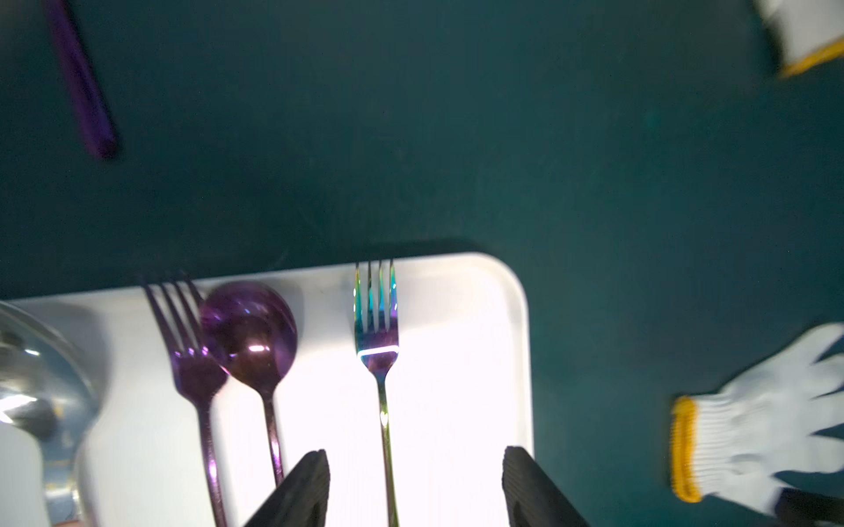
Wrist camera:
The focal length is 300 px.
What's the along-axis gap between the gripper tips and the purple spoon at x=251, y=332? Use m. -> Roughly 0.046 meters ahead of the tips.
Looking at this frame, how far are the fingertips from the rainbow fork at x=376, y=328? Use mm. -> About 72 millimeters from the rainbow fork at x=376, y=328.
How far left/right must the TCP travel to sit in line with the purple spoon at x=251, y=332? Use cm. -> 7.6 centimeters left, roughly.
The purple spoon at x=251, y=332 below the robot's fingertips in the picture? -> No.
